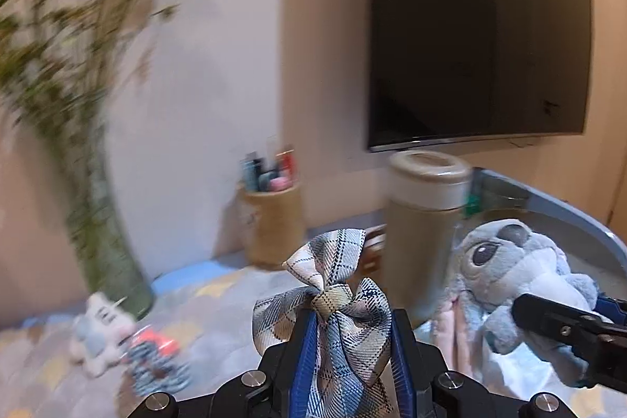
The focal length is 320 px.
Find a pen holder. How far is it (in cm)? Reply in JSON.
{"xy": [273, 217], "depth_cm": 40.7}
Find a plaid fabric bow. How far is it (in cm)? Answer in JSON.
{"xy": [355, 321], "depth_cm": 12.1}
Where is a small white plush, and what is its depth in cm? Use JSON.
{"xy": [105, 326], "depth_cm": 27.5}
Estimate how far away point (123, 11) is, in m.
0.218
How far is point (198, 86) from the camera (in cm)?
35.3
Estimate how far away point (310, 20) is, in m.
0.387
